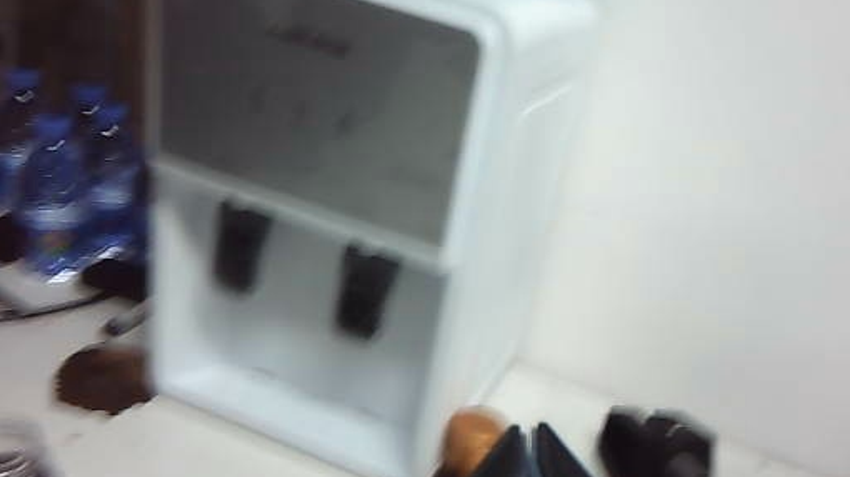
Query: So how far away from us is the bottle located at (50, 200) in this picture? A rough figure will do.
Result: about 75 centimeters
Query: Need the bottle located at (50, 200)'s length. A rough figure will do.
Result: about 16 centimeters
